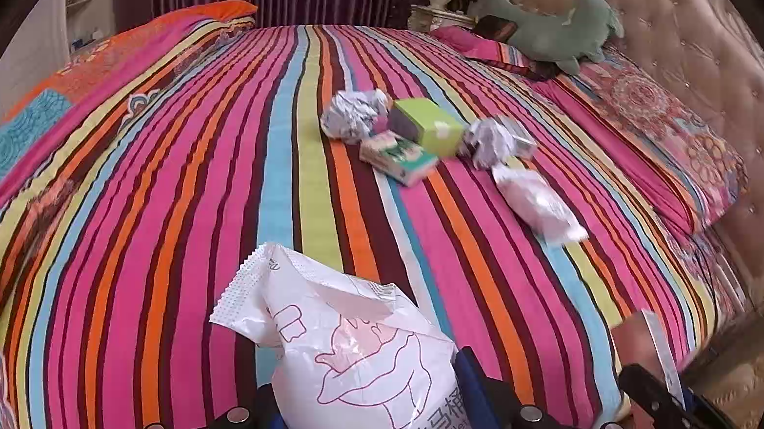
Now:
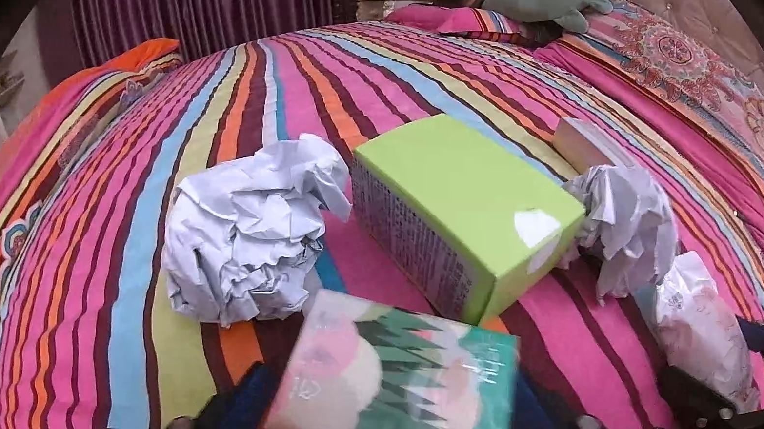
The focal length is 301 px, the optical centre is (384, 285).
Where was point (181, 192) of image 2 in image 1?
[341, 94]
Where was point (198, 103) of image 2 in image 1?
[295, 65]
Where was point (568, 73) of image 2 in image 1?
[551, 103]
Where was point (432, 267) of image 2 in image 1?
[409, 134]
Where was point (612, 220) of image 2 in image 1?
[473, 131]
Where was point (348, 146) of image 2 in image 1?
hidden
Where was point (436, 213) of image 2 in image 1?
[413, 117]
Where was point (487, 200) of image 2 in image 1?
[428, 118]
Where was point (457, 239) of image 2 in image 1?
[416, 122]
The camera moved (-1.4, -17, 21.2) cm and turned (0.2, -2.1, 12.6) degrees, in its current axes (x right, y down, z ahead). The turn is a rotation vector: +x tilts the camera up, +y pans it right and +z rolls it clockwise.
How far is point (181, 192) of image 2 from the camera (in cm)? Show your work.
Same point in image 1: (341, 94)
Lens distortion: too large to triangulate
Depth by eye ≈ 8.3 cm
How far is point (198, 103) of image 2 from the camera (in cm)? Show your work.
Same point in image 1: (295, 65)
Lens distortion: too large to triangulate
Depth by eye ≈ 29.9 cm
